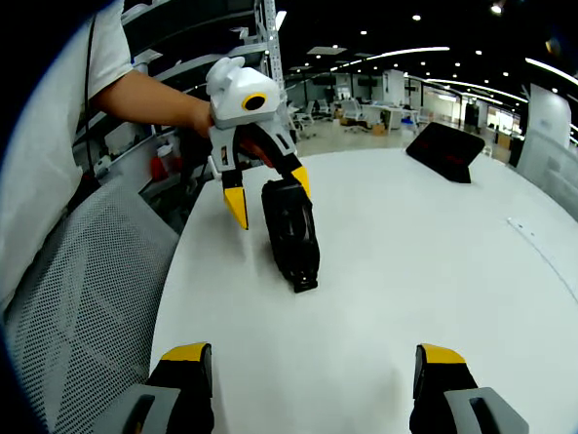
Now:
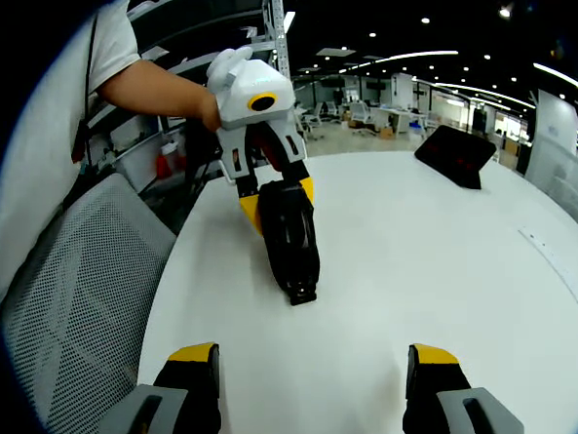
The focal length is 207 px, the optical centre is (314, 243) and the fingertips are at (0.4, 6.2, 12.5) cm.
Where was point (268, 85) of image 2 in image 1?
[259, 86]
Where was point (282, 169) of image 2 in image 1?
[277, 168]
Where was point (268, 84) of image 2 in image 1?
[259, 85]
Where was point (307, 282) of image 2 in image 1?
[308, 271]
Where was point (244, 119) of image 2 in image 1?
[237, 118]
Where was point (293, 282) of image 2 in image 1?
[296, 271]
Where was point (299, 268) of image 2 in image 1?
[301, 258]
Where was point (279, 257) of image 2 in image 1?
[282, 249]
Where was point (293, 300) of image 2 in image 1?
[297, 288]
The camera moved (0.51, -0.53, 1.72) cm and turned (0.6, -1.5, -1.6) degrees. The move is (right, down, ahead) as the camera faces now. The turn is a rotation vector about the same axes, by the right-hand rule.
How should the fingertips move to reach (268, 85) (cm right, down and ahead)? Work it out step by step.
Same point in image 1: (259, 86)
Lens distortion: too large to triangulate
Depth by eye ≈ 14.2 cm
Right of the camera ≈ -4.1 cm
Down from the camera ≈ -14.1 cm
From the fingertips = (right, down, depth) - fingertips = (-4.1, -14.1, 14.2) - (0.4, 6.2, 12.5) = (-4.5, -20.3, 1.7) cm
If I closed now, would that point be between the fingertips? no
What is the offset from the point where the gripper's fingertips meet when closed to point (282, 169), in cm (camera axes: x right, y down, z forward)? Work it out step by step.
Same point in image 1: (277, 168)
Lens distortion: small
With the camera's turn undone = (277, 168) rotated by (-0.6, 1.5, 1.6) degrees = (285, 170)
Parallax in x = 285 - 282 = 3 px, too small to triangulate
Depth by eye ≈ 22.9 cm
Right of the camera ≈ -3.8 cm
Down from the camera ≈ -8.7 cm
From the fingertips = (right, down, depth) - fingertips = (-3.8, -8.7, 22.9) - (0.4, 6.2, 12.5) = (-4.2, -14.9, 10.4) cm
If I closed now, would that point be between the fingertips? no
